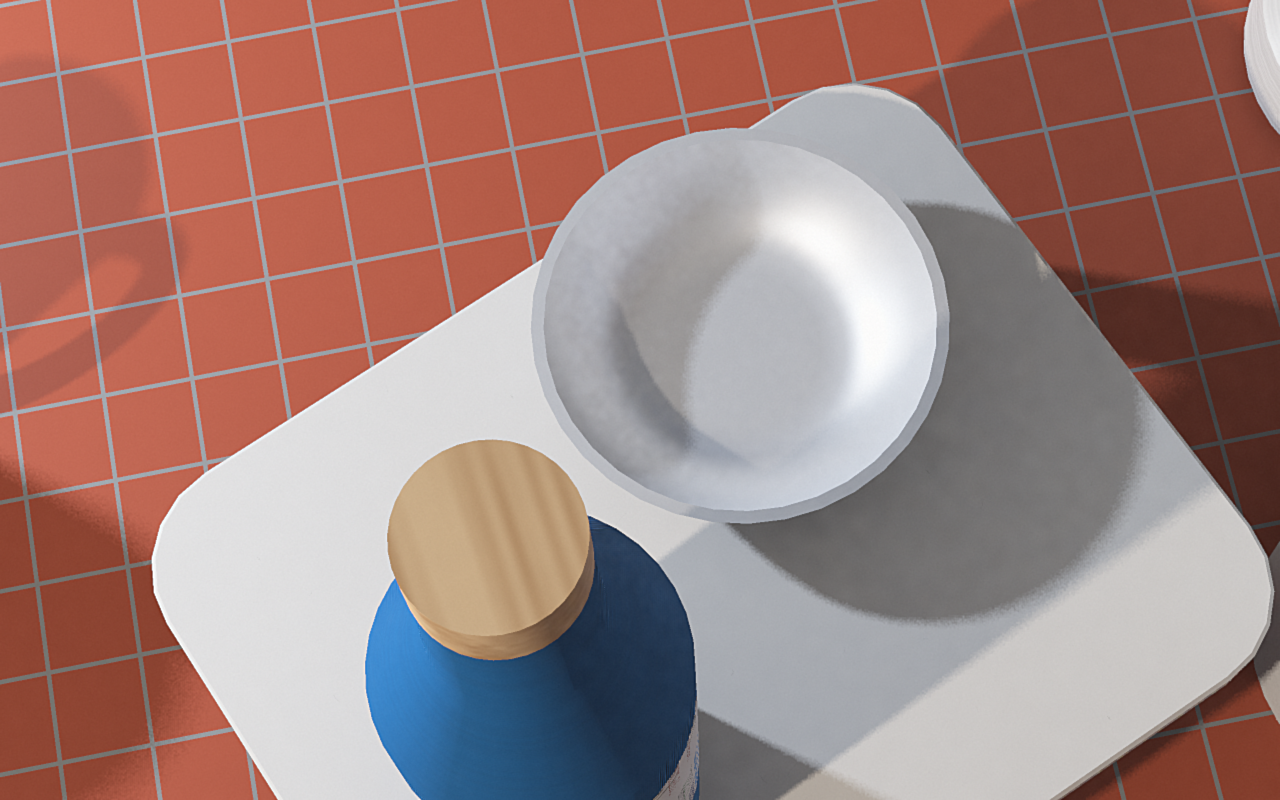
Operator: How far does the bottle located at (527, 642) sit from pixel (33, 186) (m)?
Robot: approximately 0.403 metres
Operator: How far does pixel (1083, 240) sit from the bowl located at (740, 325) (m)?
Robot: approximately 0.144 metres
Operator: How far does pixel (487, 358) sit from pixel (521, 265) (m)?
Robot: approximately 0.104 metres
Operator: How far does pixel (521, 700) sit from pixel (823, 357) (m)?
Robot: approximately 0.224 metres
Operator: How far is the bowl located at (740, 325) from where the picture was taken (m)?
Robot: approximately 0.641 metres
Operator: What's the distance to pixel (234, 646) from the camera position (m)?
Robot: approximately 0.625 metres
Operator: Does the bottle located at (527, 642) sit beyond the 0.9 metres mark from the camera? Reply YES or NO.
Robot: NO
